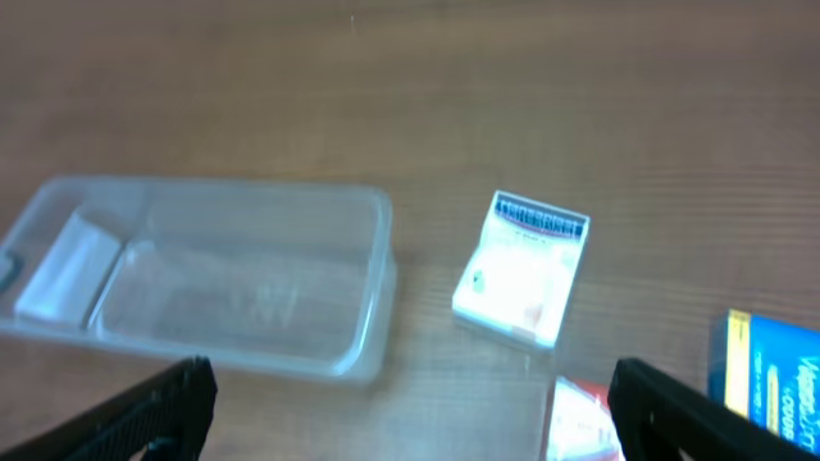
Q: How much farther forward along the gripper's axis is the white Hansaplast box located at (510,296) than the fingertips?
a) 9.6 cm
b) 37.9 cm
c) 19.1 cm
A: c)
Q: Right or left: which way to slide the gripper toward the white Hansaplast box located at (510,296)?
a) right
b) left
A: a)
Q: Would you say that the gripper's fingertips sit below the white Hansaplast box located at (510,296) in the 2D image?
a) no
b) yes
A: b)
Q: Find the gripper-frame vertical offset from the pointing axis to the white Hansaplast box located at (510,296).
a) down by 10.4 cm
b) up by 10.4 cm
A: a)
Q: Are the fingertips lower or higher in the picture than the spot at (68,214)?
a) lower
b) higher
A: a)
